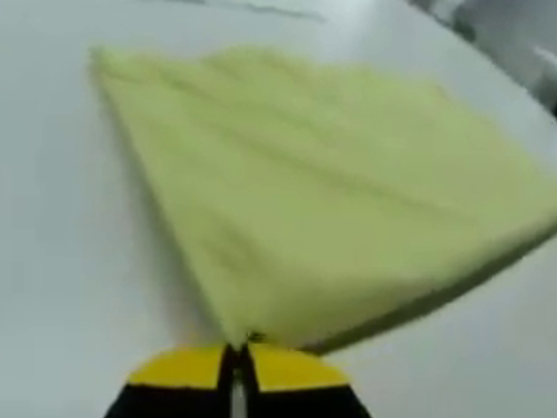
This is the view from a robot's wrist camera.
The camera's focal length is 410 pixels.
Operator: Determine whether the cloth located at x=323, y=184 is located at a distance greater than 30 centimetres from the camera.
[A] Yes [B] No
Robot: [B] No
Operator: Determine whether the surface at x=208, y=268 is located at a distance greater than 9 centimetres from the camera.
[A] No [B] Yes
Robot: [B] Yes
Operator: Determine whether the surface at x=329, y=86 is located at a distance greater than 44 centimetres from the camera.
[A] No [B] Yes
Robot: [A] No
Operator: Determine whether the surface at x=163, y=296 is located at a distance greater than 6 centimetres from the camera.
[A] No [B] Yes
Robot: [B] Yes
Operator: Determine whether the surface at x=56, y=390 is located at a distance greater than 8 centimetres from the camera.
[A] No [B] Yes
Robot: [B] Yes
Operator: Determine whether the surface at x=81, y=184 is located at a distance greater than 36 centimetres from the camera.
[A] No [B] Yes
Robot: [A] No
